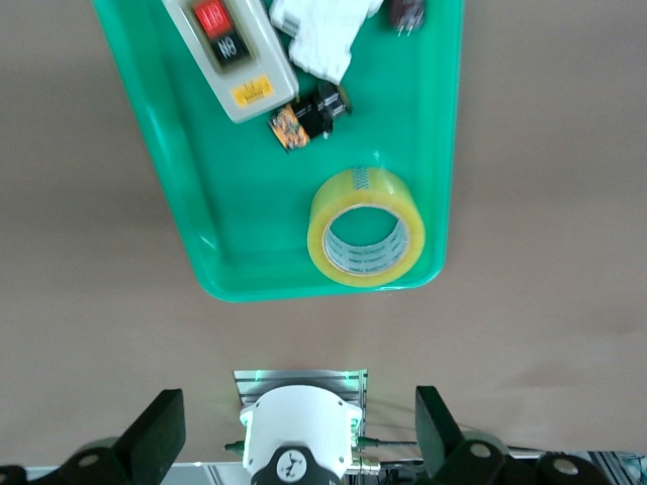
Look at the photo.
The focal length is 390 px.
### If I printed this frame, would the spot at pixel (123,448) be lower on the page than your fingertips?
yes

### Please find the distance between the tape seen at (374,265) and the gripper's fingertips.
9.8in

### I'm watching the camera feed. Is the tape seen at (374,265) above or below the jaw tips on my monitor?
above

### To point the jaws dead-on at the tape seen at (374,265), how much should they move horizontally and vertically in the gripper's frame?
right 2.3in / up 0.9in

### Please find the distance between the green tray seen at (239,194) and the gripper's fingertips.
10.6in

